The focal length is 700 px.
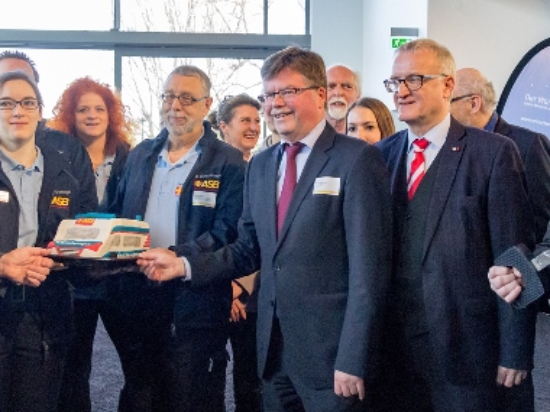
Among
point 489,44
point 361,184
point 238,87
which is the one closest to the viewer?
point 361,184

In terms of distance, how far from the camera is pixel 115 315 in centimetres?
306

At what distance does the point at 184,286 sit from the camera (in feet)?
9.35

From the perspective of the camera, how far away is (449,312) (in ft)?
7.26

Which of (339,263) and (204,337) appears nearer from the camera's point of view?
(339,263)

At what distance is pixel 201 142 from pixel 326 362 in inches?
47.1

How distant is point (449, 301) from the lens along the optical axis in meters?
2.22

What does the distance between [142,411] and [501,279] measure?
1756 millimetres

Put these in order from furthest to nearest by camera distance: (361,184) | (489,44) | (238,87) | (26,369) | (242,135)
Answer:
(238,87) > (489,44) > (242,135) > (26,369) > (361,184)

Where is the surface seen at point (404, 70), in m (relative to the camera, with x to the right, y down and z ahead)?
(0.44, -0.46, 2.39)

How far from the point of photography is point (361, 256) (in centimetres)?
220

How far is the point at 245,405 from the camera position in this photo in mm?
3384

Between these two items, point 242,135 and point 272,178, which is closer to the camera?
point 272,178

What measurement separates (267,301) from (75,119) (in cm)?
170

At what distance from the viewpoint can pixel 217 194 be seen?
2.93 metres

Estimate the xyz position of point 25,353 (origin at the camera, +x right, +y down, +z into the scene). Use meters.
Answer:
(-0.96, 0.57, 2.68)

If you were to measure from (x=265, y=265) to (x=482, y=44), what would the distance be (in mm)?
5516

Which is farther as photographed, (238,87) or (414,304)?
(238,87)

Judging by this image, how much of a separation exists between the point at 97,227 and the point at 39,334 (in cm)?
50

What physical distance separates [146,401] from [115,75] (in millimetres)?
7427

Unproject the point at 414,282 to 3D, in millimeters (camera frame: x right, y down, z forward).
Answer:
(455, 250, 2272)

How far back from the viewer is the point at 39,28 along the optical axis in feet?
31.7

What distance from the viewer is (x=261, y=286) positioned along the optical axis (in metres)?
2.48
